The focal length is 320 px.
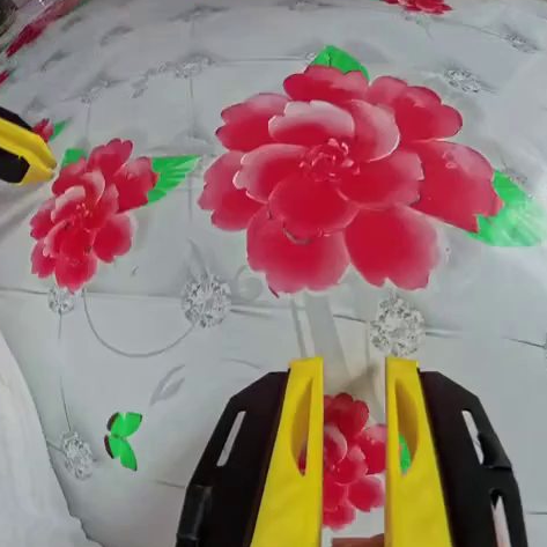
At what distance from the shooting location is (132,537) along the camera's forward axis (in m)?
0.14

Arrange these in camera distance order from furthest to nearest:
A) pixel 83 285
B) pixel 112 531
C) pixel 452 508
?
1. pixel 83 285
2. pixel 112 531
3. pixel 452 508

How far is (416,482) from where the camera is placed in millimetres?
57

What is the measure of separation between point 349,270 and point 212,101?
0.17 meters

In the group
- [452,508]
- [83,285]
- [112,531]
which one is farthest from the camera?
[83,285]

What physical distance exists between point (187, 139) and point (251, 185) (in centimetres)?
6.9

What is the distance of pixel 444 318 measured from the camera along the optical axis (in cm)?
15.4

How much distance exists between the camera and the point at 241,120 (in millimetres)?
225

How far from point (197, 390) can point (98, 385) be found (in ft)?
0.22

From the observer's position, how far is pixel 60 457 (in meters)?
0.17

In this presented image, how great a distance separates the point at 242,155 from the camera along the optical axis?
0.21 m

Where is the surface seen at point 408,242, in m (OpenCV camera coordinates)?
(0.074, -0.020, 0.172)

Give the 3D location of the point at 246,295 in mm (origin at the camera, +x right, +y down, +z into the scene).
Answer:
(-15, 12, 178)

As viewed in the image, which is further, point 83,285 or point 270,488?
point 83,285

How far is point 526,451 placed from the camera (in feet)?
0.40

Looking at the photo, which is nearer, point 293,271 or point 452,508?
point 452,508

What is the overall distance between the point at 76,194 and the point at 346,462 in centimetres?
26.4

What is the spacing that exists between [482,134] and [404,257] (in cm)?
12.0

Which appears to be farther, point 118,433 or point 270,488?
point 118,433

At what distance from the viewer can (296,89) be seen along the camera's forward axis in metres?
0.23

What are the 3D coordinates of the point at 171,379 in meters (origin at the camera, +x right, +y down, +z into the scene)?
(-0.058, 0.055, 0.170)

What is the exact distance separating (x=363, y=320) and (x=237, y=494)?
11.6 cm

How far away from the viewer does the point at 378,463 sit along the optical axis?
13.5cm
